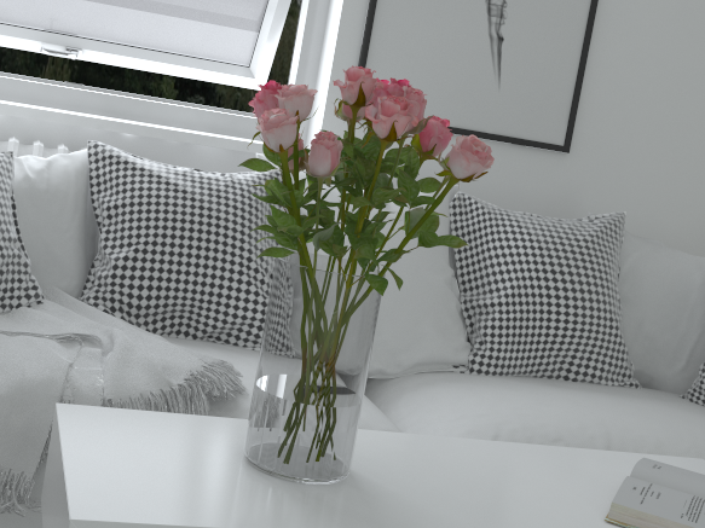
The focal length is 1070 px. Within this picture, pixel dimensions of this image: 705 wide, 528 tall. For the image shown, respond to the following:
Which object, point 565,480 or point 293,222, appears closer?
point 293,222

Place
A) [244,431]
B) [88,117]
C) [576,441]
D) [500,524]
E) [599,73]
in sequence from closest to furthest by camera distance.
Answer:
[500,524] < [244,431] < [576,441] < [88,117] < [599,73]

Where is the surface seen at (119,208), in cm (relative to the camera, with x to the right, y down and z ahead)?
(-56, -13, 254)

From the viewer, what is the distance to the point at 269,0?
3388 mm

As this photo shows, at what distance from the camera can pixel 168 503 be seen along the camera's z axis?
1385 mm

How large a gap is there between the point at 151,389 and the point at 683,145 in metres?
2.14

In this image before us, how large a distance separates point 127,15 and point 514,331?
62.7 inches

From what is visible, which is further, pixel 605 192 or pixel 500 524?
pixel 605 192

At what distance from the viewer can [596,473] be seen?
6.14ft

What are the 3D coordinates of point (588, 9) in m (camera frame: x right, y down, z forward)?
(0.72, -0.78, 3.29)

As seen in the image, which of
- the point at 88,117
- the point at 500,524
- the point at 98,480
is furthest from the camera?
the point at 88,117

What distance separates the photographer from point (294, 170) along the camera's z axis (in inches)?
59.1

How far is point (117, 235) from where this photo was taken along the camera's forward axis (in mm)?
2512

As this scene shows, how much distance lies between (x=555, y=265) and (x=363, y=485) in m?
1.36

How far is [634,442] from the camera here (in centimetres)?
244

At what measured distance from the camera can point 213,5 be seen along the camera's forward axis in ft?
11.0

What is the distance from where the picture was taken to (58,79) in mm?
7017

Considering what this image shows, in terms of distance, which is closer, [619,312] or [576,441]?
[576,441]

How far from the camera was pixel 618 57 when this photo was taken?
3.36 meters

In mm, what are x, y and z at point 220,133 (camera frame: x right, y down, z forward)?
(-393, -389, 3163)

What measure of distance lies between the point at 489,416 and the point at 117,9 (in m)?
1.79

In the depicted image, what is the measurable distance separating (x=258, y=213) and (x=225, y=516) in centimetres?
133

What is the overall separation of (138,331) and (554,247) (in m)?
1.14
